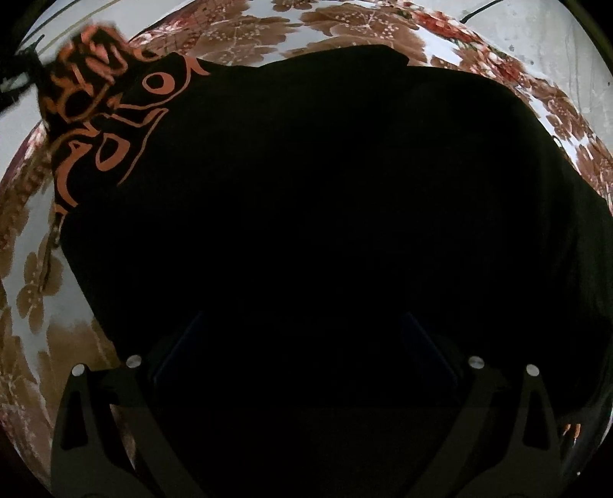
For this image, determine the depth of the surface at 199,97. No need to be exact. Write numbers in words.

Fifteen centimetres

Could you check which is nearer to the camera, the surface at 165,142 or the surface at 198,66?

The surface at 165,142

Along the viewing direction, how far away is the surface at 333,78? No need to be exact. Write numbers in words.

Fifteen centimetres

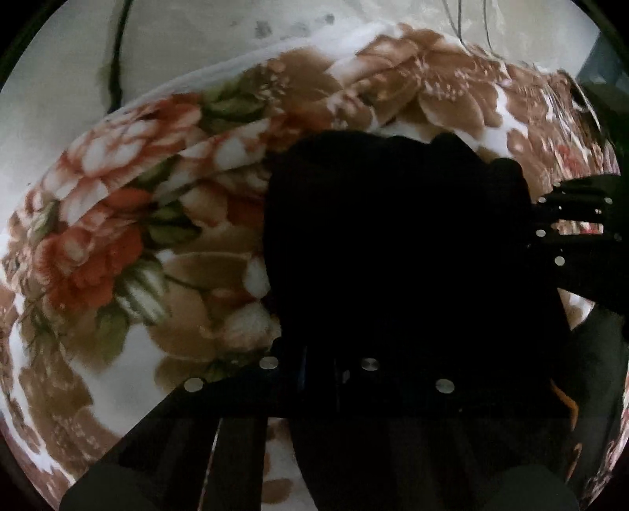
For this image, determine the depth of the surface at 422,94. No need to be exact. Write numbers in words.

Seventeen centimetres

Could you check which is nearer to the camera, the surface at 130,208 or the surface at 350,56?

The surface at 130,208

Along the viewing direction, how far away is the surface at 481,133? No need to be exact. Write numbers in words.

Eighteen centimetres

